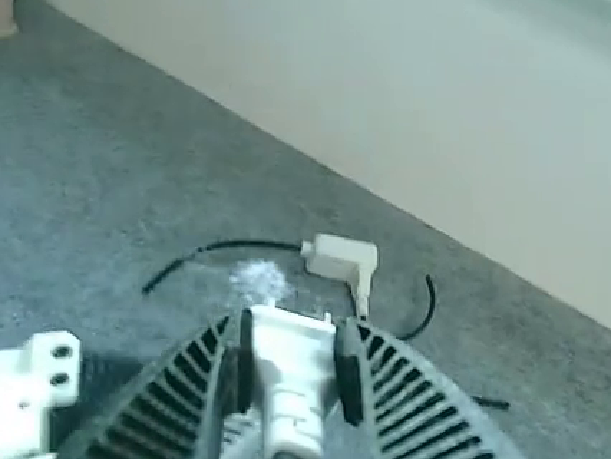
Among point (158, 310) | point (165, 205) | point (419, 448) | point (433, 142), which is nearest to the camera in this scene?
point (419, 448)

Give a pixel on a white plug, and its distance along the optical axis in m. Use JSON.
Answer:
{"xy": [294, 389], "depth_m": 0.116}

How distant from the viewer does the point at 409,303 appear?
466 mm

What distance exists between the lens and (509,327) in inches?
18.81

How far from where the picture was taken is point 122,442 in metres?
0.091

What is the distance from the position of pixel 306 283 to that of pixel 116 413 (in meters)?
0.360

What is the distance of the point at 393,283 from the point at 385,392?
0.378m

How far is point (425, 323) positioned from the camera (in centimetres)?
45.6

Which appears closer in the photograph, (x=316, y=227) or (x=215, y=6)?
(x=316, y=227)

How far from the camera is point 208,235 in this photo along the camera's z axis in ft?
1.509

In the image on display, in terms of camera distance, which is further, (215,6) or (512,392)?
(215,6)

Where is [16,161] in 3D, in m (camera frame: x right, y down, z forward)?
(-0.200, -0.048, 0.459)

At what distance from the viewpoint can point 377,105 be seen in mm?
567

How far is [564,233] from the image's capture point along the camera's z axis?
518 mm

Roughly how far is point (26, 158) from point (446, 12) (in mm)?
329

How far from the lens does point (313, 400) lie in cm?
11.5

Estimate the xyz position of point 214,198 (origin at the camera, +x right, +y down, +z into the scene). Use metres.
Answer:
(-0.068, -0.023, 0.490)

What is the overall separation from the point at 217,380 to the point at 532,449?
354mm
